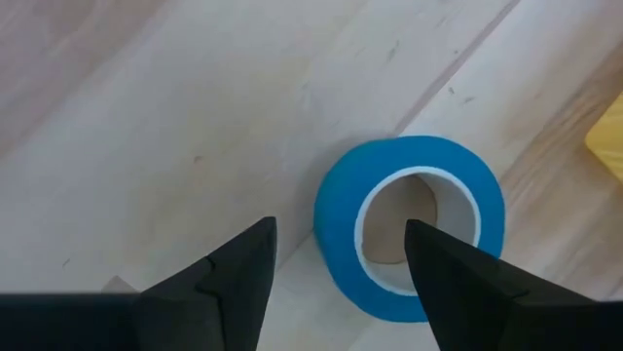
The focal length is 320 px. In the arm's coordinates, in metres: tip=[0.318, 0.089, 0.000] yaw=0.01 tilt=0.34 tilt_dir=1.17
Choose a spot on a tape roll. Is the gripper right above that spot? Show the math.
Tape roll: at (382, 161)
Spot straight below the gripper: (342, 231)
Error right in the picture ≈ 0.009 m
Error up in the picture ≈ 0.024 m
Picture right, in the arm's axes = (cos(yaw), sin(yaw)) = (cos(0.01), sin(0.01)) = (1.000, 0.010)
Picture up, in the arm's axes = (-sin(yaw), cos(yaw)) = (-0.010, 1.000)
Move = error right × picture right + error up × picture up = 0.009 × (1.000, 0.010) + 0.024 × (-0.010, 1.000) = (0.009, 0.024) m
Target = tip + move = (0.318, 0.089) + (0.009, 0.024) = (0.327, 0.113) m
Length of the move = √(0.009² + 0.024²) = 0.026 m
Lined up (within 0.02 m)? 0.026 ≥ 0.02, so no
